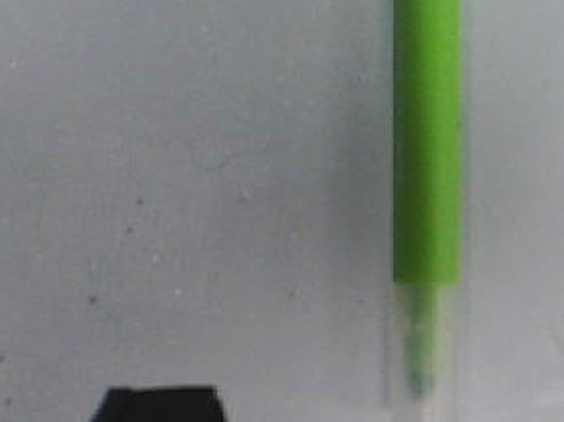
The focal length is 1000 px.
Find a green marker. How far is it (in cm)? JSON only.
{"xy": [427, 116], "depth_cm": 24.2}
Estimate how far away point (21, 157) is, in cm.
24.2
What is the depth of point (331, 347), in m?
0.242
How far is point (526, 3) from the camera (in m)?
0.247
